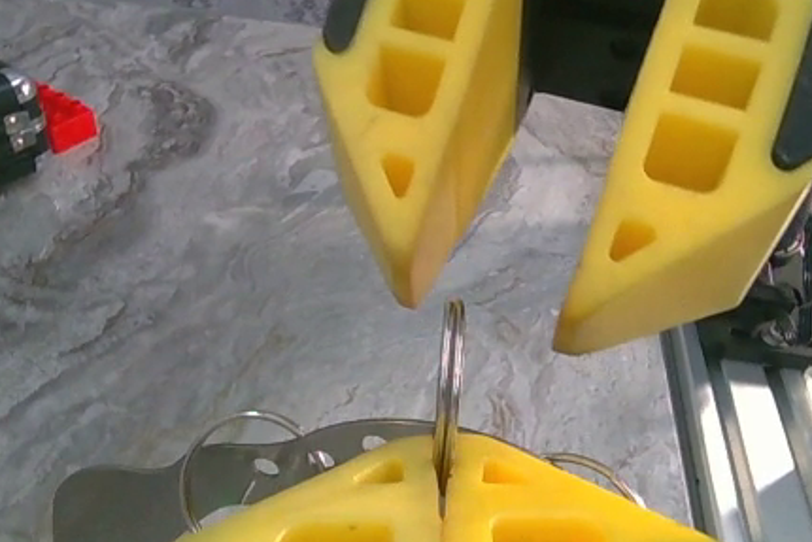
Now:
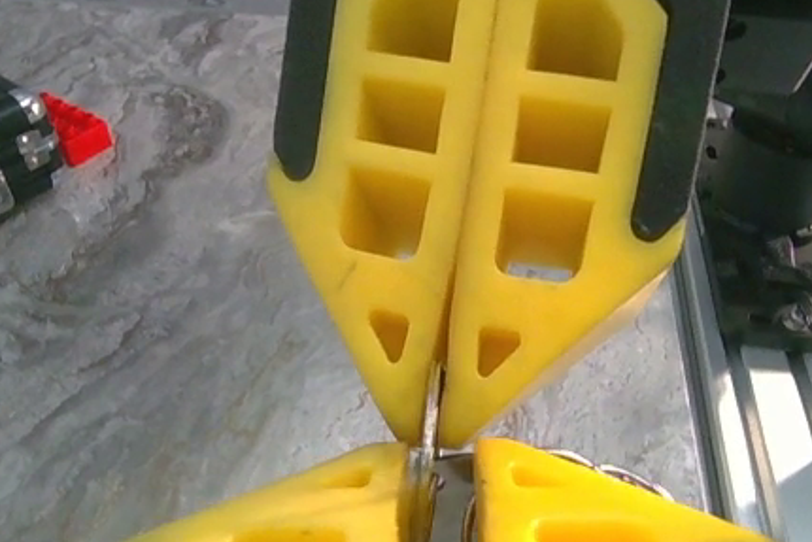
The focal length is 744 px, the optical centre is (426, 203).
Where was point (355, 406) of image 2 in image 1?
[344, 401]
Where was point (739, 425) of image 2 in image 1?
[720, 435]
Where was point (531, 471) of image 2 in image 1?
on the gripper
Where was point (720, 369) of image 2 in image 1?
[701, 380]
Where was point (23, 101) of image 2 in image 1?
[14, 80]
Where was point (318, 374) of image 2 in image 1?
[306, 369]
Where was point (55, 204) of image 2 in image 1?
[37, 189]
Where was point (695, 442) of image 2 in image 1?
[679, 449]
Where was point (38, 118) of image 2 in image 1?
[28, 98]
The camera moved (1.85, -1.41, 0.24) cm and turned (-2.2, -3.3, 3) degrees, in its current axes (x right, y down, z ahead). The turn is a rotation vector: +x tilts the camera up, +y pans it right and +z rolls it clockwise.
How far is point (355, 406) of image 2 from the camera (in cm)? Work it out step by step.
Match in image 1: (344, 401)
Lens distortion: small
With the camera's turn undone = (344, 401) rotated by (2.2, 3.3, -3) degrees = (397, 373)
Shift in x = 397 - 355 = 42 px
Pixels from centre = 397 - 426 = -29 px
Depth = (focal length * move right - pixels from centre * move ahead) / shift = (744 * 1.85 - (-29) * 0.24) / 42 = (1376.4 - (-6.96)) / 42 = 1383.36 / 42 = 32.9 cm
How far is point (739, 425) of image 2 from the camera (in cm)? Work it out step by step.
Match in image 1: (720, 435)
Lens distortion: small
With the camera's turn undone = (720, 435) rotated by (2.2, 3.3, -3) degrees = (778, 392)
Shift in x = 778 - 739 = 39 px
Pixels from centre = 778 - 426 = 352 px
Depth = (focal length * move right - pixels from centre * move ahead) / shift = (744 * 1.85 - 352 * 0.24) / 39 = (1376.4 - 84.48) / 39 = 1291.92 / 39 = 33.1 cm
